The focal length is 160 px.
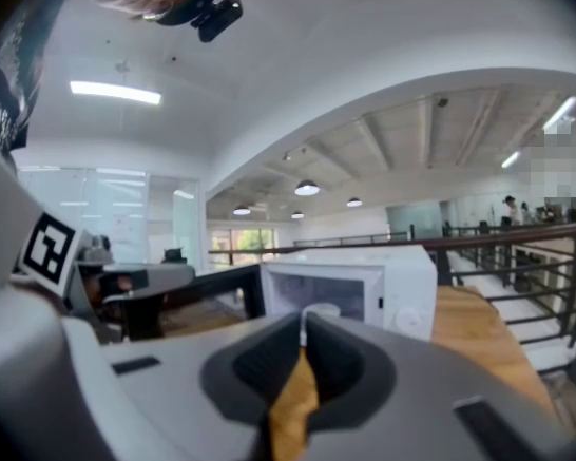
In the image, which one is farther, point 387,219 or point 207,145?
point 387,219

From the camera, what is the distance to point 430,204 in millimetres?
3608

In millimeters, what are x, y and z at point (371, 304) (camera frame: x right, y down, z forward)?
(158, 141, 260)

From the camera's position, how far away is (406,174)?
3964mm

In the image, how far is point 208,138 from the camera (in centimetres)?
299.3

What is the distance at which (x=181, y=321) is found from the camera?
0.888ft

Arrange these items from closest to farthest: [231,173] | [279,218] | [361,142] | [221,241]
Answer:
[231,173] → [361,142] → [221,241] → [279,218]

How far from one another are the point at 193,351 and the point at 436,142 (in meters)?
4.973

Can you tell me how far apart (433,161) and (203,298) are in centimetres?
560.5

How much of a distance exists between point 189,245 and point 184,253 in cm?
19.6

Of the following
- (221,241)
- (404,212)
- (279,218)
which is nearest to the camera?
(404,212)

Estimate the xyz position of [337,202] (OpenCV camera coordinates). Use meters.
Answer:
(1.742, -1.031, 5.455)

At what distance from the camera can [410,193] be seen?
12.815 feet

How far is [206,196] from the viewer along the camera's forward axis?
3.043 m

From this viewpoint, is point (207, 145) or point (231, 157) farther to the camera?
point (207, 145)

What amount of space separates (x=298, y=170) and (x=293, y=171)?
0.450 ft

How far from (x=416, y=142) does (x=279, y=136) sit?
12.470ft

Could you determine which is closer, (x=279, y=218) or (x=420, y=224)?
(x=420, y=224)

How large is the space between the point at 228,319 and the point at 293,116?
1769 mm

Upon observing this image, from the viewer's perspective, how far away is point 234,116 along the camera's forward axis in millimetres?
2388

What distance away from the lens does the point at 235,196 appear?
548.1cm

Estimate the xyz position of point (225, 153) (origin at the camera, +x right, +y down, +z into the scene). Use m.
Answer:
(-1.095, -1.328, 2.537)

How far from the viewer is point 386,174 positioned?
172.02 inches
